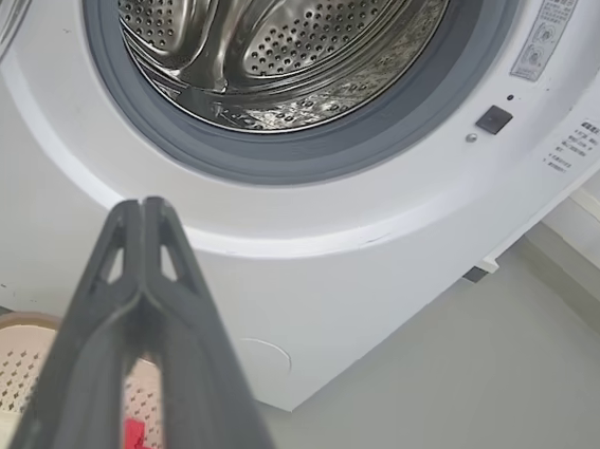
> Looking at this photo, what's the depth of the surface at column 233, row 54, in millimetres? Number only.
827
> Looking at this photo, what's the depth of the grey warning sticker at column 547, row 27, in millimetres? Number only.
463
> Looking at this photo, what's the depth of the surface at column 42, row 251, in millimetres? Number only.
520
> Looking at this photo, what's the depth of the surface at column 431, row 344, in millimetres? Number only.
1156
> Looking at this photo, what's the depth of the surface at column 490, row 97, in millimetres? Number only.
499
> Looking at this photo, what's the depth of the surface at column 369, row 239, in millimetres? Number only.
564
